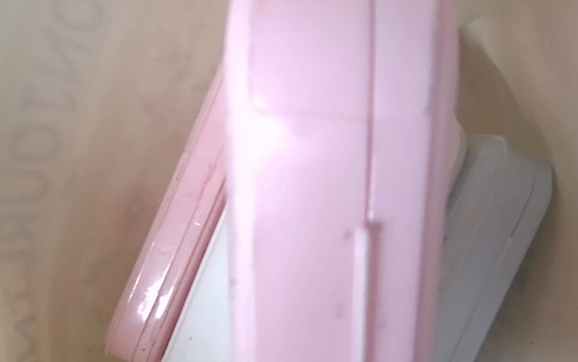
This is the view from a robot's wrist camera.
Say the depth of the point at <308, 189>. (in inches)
3 inches
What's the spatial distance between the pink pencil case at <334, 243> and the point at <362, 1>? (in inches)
1 inch
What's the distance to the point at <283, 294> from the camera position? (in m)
0.07 meters
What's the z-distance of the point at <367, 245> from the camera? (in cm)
7 centimeters
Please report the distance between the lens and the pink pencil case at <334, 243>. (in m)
0.07 meters
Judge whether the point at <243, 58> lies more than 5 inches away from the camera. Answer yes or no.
no
